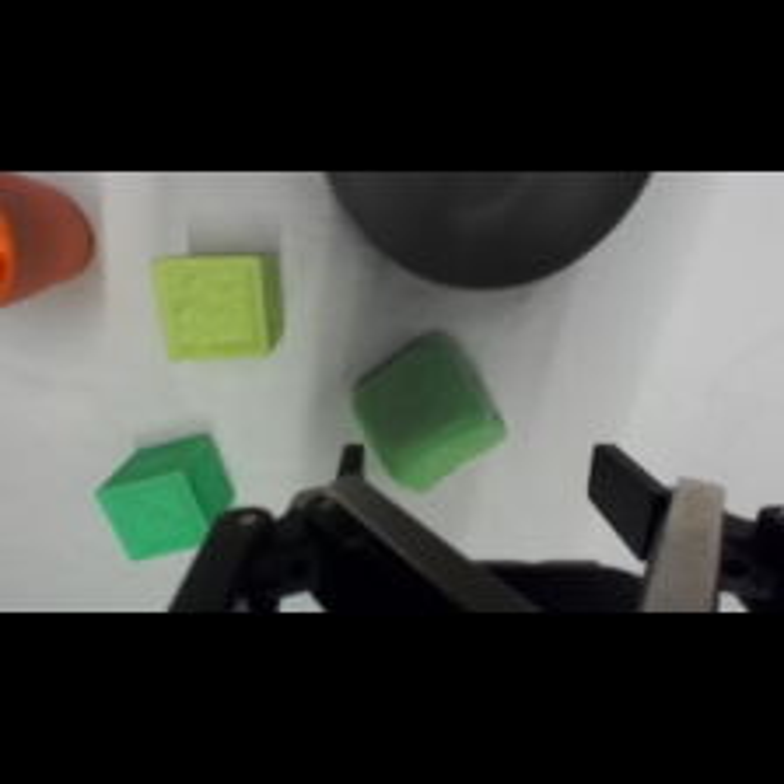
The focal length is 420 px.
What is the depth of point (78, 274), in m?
0.26
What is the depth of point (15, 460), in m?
0.30
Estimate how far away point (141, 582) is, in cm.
34.1
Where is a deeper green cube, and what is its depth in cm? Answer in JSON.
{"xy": [421, 411], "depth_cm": 26.5}
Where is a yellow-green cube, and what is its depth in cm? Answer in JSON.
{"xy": [211, 306], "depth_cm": 22.7}
